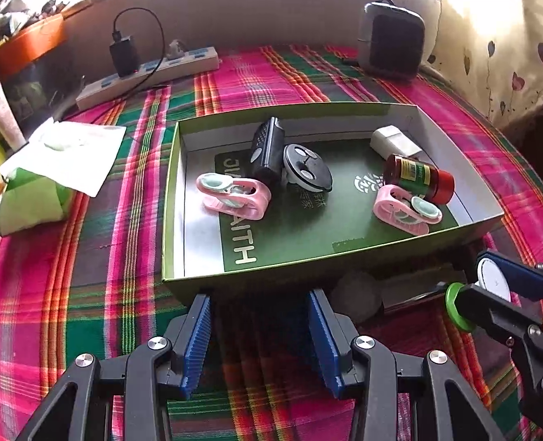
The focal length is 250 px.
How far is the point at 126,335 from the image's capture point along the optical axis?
126mm

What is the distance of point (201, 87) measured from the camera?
0.31 meters

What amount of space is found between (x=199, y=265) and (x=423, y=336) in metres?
0.15

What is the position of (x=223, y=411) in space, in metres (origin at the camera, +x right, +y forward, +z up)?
(-0.024, 0.105, -0.100)

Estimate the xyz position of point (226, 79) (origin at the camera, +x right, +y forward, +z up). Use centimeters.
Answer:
(-6.3, 32.6, 20.6)

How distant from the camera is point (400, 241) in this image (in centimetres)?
12.3

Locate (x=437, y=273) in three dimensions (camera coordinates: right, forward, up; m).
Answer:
(0.111, 0.141, -0.034)

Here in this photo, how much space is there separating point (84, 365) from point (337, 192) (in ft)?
0.62

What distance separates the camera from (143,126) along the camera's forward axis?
0.26 m

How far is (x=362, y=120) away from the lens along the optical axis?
226 millimetres

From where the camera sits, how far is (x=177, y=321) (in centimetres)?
9.0

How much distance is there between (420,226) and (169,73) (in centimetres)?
40.4

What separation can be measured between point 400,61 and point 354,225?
0.35 m

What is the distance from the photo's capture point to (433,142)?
0.693 feet

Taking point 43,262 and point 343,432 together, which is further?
point 43,262

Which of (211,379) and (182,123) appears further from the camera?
(182,123)

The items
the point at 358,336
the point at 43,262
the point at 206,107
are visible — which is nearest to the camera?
the point at 358,336

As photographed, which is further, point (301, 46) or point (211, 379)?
point (301, 46)

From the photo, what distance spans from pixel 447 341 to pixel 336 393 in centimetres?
11.2

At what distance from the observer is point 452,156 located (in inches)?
7.43

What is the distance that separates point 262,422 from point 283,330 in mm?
55

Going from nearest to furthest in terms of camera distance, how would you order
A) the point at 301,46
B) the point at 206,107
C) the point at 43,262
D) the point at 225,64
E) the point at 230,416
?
the point at 230,416, the point at 43,262, the point at 206,107, the point at 225,64, the point at 301,46

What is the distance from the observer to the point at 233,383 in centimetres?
11.5
